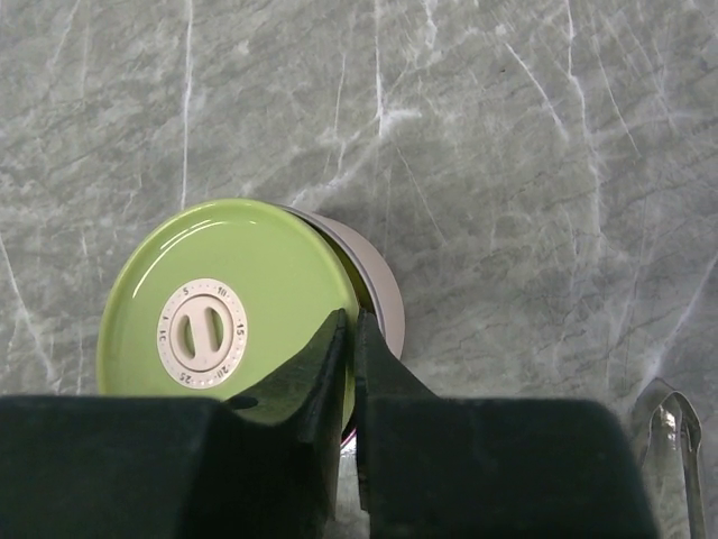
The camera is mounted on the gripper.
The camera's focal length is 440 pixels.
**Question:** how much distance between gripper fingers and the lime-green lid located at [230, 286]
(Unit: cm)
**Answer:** 5.3

